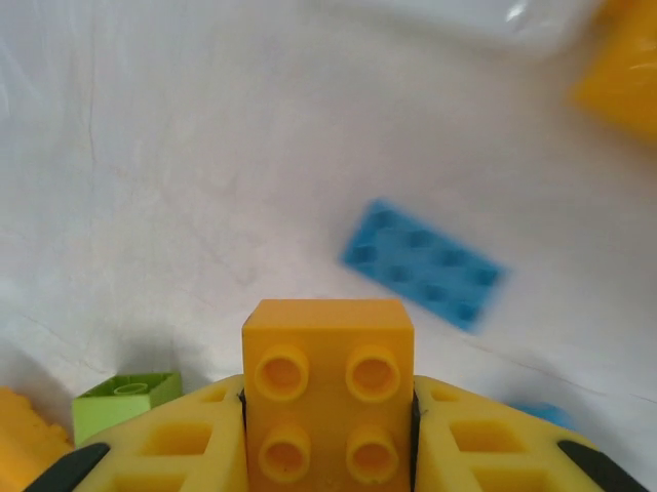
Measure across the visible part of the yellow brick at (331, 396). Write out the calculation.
Real span ≈ 3.2 cm
Endpoints: (245, 396), (412, 396)
Apparent span = 412 − 245 = 167 px
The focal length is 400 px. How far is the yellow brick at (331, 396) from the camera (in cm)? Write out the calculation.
Distance from the camera = focal length × real span ÷ apparent span = 400 × 3.2 ÷ 167 = 7.7 cm
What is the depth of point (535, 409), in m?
0.165
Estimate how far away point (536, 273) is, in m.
0.185
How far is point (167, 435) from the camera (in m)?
0.067
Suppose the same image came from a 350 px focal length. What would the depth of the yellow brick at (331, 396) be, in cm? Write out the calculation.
Distance from the camera = focal length × real span ÷ apparent span = 350 × 3.2 ÷ 167 = 6.7 cm
